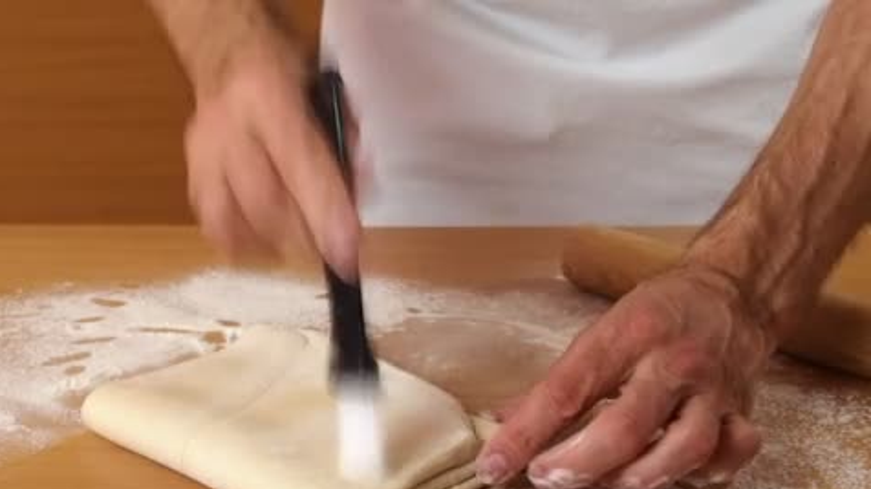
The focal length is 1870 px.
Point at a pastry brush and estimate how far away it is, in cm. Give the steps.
Location: (348, 323)
Endpoints: (326, 70), (363, 477)
Apparent size = √((363 - 326)² + (477 - 70)²) = 409 px
True size ≈ 22.5 cm
Depth = focal length · true size / apparent size = 1870 · 22.5 / 409 = 102.9 cm
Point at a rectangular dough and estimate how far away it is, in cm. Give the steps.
Location: (291, 436)
Endpoints: (90, 396), (474, 477)
Apparent size = √((474 - 90)² + (477 - 396)²) = 392 px
True size ≈ 22.0 cm
Depth = focal length · true size / apparent size = 1870 · 22.0 / 392 = 104.9 cm
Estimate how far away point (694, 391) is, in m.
1.030
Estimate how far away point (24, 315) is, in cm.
128.1
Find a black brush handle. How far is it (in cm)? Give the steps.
Location: (341, 290)
Endpoints: (330, 70), (352, 378)
Apparent size = √((352 - 330)² + (378 - 70)²) = 309 px
True size ≈ 17.0 cm
Depth = focal length · true size / apparent size = 1870 · 17.0 / 309 = 102.9 cm
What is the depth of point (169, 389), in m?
1.104
